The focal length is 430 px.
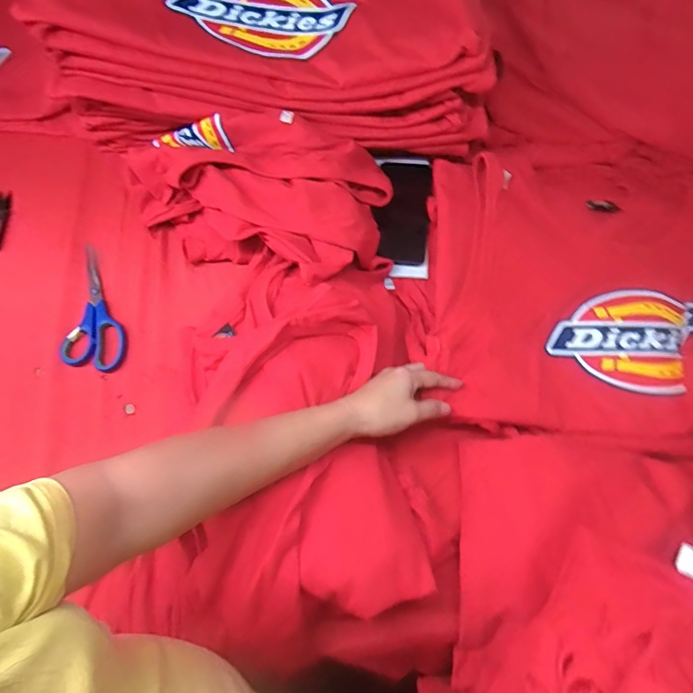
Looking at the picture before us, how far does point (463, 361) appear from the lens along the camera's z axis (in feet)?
1.63

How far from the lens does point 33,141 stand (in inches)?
25.72

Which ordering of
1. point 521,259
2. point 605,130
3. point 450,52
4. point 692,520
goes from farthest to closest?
point 605,130, point 521,259, point 450,52, point 692,520

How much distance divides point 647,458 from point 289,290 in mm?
443

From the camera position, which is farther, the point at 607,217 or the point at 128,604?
the point at 607,217

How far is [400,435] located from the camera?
19.75 inches

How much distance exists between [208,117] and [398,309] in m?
0.35

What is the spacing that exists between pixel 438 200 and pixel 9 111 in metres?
0.64

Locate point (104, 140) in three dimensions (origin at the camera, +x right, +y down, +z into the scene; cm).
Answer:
(-35.1, -29.9, 61.9)

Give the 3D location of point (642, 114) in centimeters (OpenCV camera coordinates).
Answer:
(44.0, -34.5, 63.6)

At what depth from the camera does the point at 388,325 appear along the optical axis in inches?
20.19

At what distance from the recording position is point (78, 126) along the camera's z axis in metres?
0.61

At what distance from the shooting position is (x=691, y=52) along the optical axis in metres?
0.61

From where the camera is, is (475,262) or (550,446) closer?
(550,446)

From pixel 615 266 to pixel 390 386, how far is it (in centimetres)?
37.2

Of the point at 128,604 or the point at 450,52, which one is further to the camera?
the point at 450,52

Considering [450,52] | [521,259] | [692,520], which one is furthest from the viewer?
[521,259]

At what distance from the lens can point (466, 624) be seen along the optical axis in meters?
0.42

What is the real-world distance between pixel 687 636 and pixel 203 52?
2.392 ft

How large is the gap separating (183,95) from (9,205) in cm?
31.0

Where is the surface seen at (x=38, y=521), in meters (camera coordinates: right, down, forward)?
(-0.179, 0.101, 0.248)

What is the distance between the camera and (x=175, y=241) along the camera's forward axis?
0.58m

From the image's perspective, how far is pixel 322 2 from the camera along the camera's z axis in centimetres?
57.9
